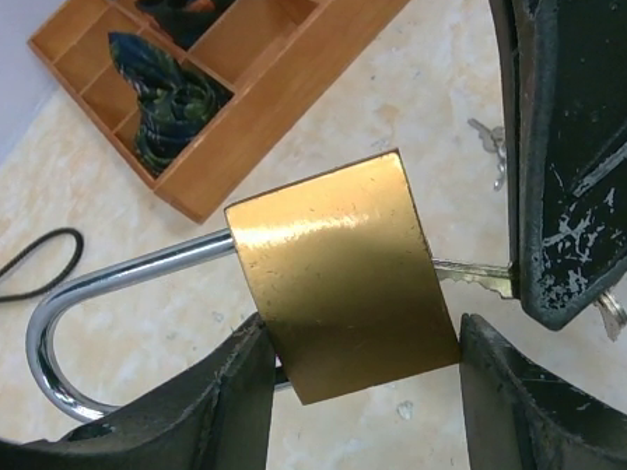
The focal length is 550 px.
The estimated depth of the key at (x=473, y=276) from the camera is 14 centimeters.
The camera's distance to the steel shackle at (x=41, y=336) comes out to 15 centimeters.
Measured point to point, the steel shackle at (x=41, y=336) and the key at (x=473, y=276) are 12 centimeters apart.
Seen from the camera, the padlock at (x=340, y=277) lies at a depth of 13 centimeters.
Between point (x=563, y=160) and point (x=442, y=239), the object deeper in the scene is point (x=442, y=239).
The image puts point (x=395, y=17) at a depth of 41 centimeters.
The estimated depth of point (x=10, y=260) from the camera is 52 centimeters.
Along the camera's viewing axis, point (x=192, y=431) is 8 centimeters out.
